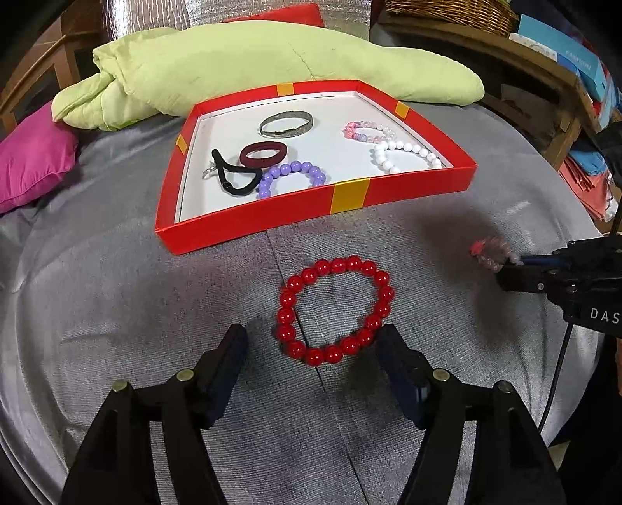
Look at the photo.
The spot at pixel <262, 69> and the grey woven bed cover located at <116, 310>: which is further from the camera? The spot at pixel <262, 69>
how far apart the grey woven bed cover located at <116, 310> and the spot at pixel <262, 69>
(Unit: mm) 351 mm
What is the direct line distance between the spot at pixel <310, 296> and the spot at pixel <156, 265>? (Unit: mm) 117 mm
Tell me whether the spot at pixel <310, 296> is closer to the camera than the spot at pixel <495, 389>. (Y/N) N
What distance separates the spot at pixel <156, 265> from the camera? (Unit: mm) 151 mm
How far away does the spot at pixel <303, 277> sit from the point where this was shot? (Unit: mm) 136 mm
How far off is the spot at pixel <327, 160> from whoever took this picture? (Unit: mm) 202 mm
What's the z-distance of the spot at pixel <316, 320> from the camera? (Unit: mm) 126 mm
